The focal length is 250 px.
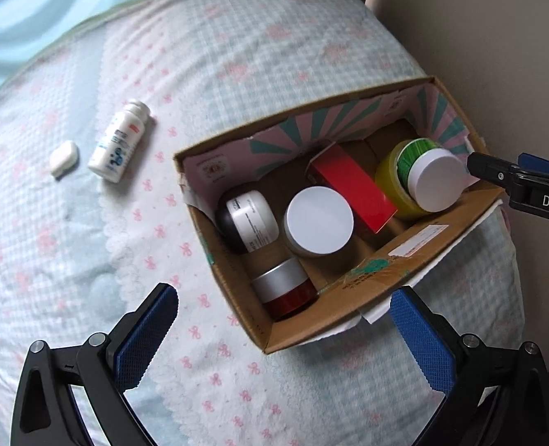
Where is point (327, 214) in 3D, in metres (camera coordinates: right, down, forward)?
(0.052, -0.008, 0.245)

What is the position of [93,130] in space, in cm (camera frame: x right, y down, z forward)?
(-27.9, -13.7, 29.4)

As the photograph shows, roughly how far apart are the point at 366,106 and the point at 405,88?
59mm

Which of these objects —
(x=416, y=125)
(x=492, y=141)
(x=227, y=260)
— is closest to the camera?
(x=227, y=260)

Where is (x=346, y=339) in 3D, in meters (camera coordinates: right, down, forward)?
(0.079, 0.133, 0.256)

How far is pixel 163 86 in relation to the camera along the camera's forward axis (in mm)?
312

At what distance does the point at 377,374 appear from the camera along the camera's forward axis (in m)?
0.244

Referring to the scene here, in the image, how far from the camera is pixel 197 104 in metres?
0.309

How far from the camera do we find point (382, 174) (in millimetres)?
272

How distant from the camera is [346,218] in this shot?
0.246m

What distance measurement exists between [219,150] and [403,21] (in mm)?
714

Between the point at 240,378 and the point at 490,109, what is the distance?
0.697 m

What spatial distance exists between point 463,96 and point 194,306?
2.314 feet

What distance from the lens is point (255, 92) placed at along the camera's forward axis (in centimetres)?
31.7

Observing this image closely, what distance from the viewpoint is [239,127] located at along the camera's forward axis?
0.199 metres

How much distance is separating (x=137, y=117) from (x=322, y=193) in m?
0.248

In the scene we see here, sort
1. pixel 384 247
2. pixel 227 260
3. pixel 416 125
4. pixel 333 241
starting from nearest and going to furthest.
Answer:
1. pixel 227 260
2. pixel 333 241
3. pixel 384 247
4. pixel 416 125

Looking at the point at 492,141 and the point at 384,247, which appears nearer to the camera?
the point at 384,247

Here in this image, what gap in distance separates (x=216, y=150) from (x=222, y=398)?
0.266 meters

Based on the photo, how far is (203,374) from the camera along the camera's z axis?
0.243 meters

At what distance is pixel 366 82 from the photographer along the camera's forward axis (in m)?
0.332

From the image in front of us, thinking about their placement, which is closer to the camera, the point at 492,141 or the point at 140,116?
the point at 140,116
